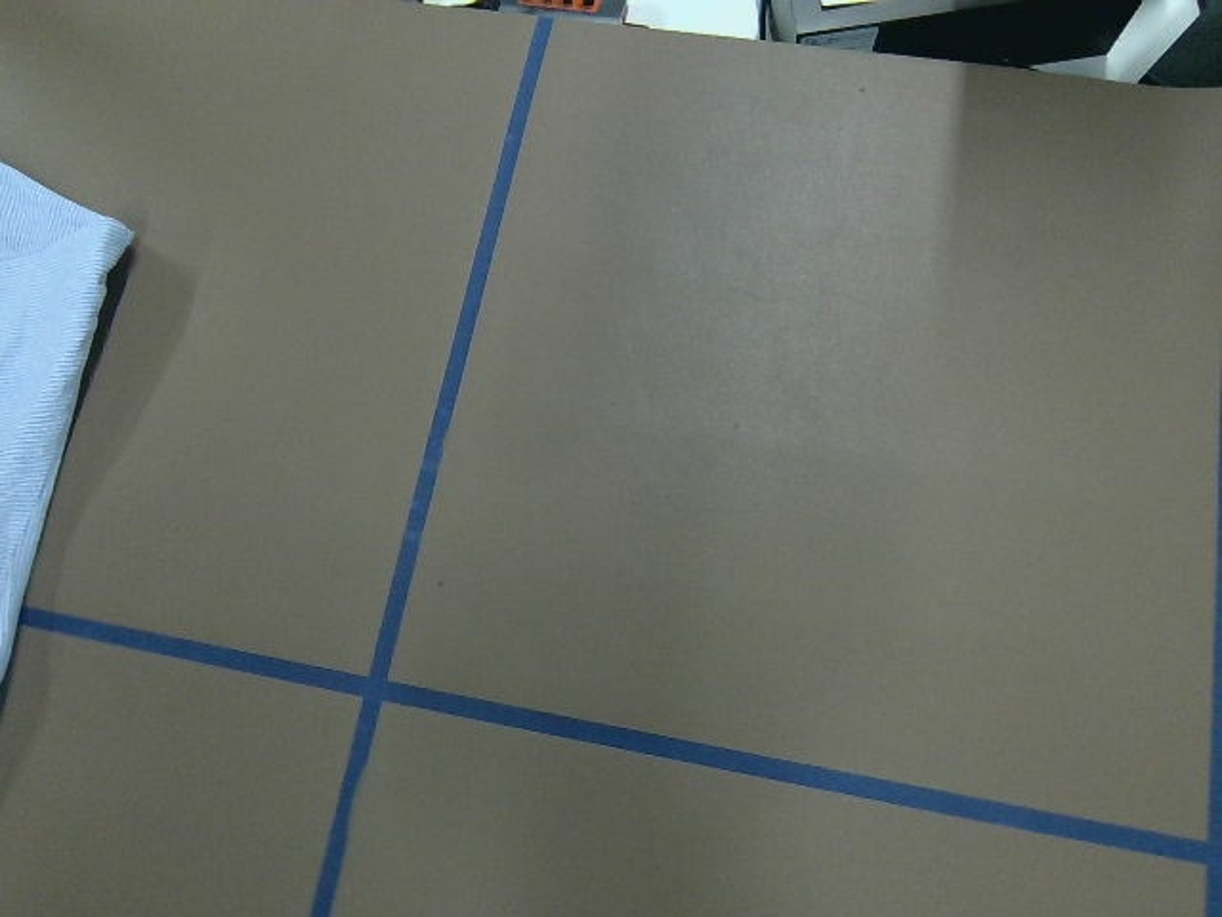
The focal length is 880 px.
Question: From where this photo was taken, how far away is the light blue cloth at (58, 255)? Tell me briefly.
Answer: About 50 centimeters.

